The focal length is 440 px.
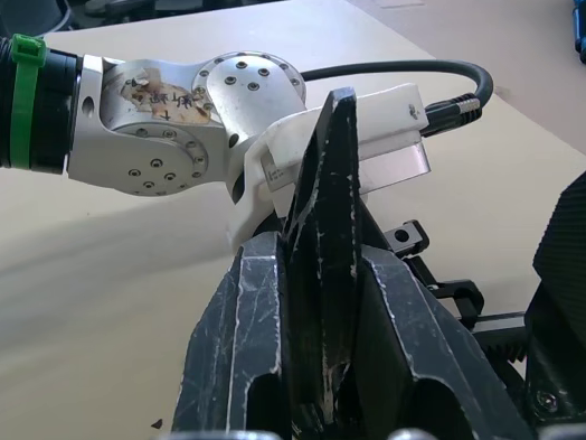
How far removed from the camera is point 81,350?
200 millimetres

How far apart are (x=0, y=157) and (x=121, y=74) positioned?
62 millimetres

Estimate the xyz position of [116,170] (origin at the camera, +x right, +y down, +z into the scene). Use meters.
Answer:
(-0.080, -0.022, 0.198)

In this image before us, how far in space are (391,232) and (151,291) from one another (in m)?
0.125

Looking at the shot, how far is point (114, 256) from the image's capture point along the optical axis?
24.4cm

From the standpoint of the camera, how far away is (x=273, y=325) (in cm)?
6.4

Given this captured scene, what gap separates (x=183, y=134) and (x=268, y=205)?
0.061m

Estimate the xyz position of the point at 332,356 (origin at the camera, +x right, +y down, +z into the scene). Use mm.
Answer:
(8, 25, 83)

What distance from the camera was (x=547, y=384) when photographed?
109 mm

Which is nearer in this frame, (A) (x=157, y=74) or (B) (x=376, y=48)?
(A) (x=157, y=74)

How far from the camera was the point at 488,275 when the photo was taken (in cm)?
22.0

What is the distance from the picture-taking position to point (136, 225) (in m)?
0.263

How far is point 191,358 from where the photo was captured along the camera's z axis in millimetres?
63

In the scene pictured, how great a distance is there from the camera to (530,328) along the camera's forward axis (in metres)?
0.118

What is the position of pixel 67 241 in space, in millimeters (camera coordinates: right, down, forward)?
(-132, 13, 255)

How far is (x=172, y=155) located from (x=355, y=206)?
14.2 centimetres

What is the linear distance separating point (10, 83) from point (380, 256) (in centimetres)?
16.4

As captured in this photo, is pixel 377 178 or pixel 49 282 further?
pixel 49 282

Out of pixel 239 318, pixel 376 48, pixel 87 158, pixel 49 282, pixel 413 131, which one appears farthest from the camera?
pixel 376 48

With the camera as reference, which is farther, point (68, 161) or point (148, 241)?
point (148, 241)

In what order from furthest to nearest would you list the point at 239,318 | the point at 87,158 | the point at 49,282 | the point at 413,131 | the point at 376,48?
the point at 376,48 → the point at 49,282 → the point at 87,158 → the point at 413,131 → the point at 239,318

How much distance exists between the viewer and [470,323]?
134 mm

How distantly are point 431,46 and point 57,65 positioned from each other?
38.1cm
